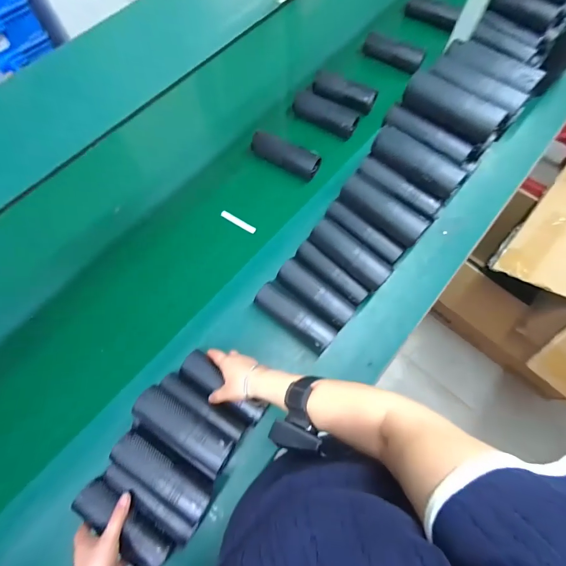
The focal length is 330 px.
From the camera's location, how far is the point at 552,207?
914mm

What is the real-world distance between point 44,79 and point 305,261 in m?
1.391

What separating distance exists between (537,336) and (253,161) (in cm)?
89.1

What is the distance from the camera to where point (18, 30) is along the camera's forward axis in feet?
4.725

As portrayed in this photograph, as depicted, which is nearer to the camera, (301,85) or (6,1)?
(301,85)

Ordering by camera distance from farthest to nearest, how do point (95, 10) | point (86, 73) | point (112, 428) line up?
point (95, 10), point (86, 73), point (112, 428)

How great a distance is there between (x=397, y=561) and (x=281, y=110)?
890mm

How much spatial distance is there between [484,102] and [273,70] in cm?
75.3

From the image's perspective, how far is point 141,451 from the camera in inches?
19.54

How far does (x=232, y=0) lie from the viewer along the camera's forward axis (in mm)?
1126

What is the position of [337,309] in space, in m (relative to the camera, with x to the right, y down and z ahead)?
(0.102, 0.050, 0.618)

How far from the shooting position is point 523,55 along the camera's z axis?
80.6 centimetres

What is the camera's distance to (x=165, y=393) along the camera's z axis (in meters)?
0.550

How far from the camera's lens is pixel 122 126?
904 millimetres

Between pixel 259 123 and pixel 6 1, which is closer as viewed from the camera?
pixel 259 123

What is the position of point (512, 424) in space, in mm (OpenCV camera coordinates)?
(875, 539, 1268)

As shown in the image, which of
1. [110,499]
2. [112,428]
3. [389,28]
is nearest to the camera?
[110,499]

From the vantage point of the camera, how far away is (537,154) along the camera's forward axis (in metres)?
0.785

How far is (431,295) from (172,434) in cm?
53.5

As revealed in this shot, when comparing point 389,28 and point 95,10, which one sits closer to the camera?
point 389,28

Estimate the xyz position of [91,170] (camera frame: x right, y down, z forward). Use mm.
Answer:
(-515, -302, 891)

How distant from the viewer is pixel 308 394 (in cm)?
42.3

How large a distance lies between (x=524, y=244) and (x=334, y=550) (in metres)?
0.926
